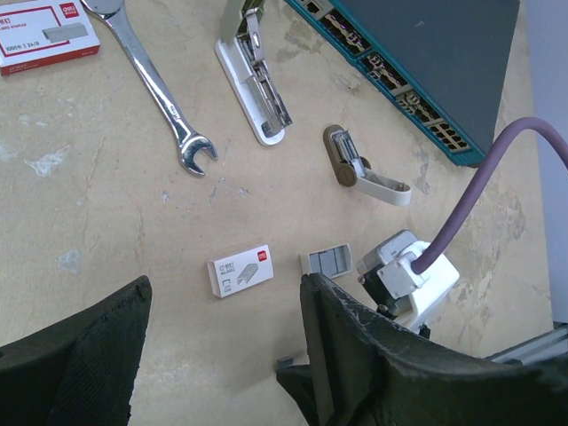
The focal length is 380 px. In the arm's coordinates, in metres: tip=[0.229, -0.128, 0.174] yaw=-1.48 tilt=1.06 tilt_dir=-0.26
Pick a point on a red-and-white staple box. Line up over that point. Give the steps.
Red-and-white staple box: at (35, 35)
Spot straight below the gripper: (127, 273)
Offset right in the image ≈ -0.073 m
Offset up in the image ≈ 0.157 m
Image right, in the arm's axes = (cos(yaw), sin(yaw)) = (cos(-1.48), sin(-1.48)) = (0.091, -0.996)
Image up, in the arm's axes = (-sin(yaw), cos(yaw)) = (0.996, 0.091)
Move = offset right × image right + offset up × image up = -0.073 × (0.091, -0.996) + 0.157 × (0.996, 0.091) = (0.150, 0.087) m
Target = tip + move = (0.229, -0.128) + (0.150, 0.087) = (0.379, -0.041) m
Distance to move = √(0.150² + 0.087²) = 0.173 m
Already lined up (within 0.02 m)? 0.173 ≥ 0.02, so no
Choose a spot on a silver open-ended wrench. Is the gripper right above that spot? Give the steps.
Silver open-ended wrench: at (154, 84)
Spot straight below the gripper: (127, 273)
Offset right in the image ≈ 0.013 m
Offset up in the image ≈ 0.149 m
Image right, in the arm's axes = (cos(yaw), sin(yaw)) = (cos(-1.48), sin(-1.48)) = (0.091, -0.996)
Image up, in the arm's axes = (-sin(yaw), cos(yaw)) = (0.996, 0.091)
Move = offset right × image right + offset up × image up = 0.013 × (0.091, -0.996) + 0.149 × (0.996, 0.091) = (0.150, 0.001) m
Target = tip + move = (0.229, -0.128) + (0.150, 0.001) = (0.379, -0.127) m
Distance to move = √(0.150² + 0.001²) = 0.150 m
Lined up (within 0.02 m)? 0.150 ≥ 0.02, so no
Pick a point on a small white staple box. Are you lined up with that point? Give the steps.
Small white staple box: at (240, 270)
Spot straight below the gripper: (127, 273)
Offset right in the image ≈ 0.089 m
Offset up in the image ≈ 0.002 m
Image right, in the arm's axes = (cos(yaw), sin(yaw)) = (cos(-1.48), sin(-1.48)) = (0.091, -0.996)
Image up, in the arm's axes = (-sin(yaw), cos(yaw)) = (0.996, 0.091)
Move = offset right × image right + offset up × image up = 0.089 × (0.091, -0.996) + 0.002 × (0.996, 0.091) = (0.010, -0.088) m
Target = tip + move = (0.229, -0.128) + (0.010, -0.088) = (0.239, -0.216) m
Distance to move = √(0.010² + (-0.088)²) = 0.089 m
Lined up (within 0.02 m)? 0.089 ≥ 0.02, so no
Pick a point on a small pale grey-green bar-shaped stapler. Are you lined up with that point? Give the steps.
Small pale grey-green bar-shaped stapler: at (261, 98)
Spot straight below the gripper: (127, 273)
Offset right in the image ≈ 0.102 m
Offset up in the image ≈ 0.152 m
Image right, in the arm's axes = (cos(yaw), sin(yaw)) = (cos(-1.48), sin(-1.48)) = (0.091, -0.996)
Image up, in the arm's axes = (-sin(yaw), cos(yaw)) = (0.996, 0.091)
Move = offset right × image right + offset up × image up = 0.102 × (0.091, -0.996) + 0.152 × (0.996, 0.091) = (0.161, -0.088) m
Target = tip + move = (0.229, -0.128) + (0.161, -0.088) = (0.390, -0.216) m
Distance to move = √(0.161² + (-0.088)²) = 0.183 m
Lined up (within 0.02 m)? 0.183 ≥ 0.02, so no
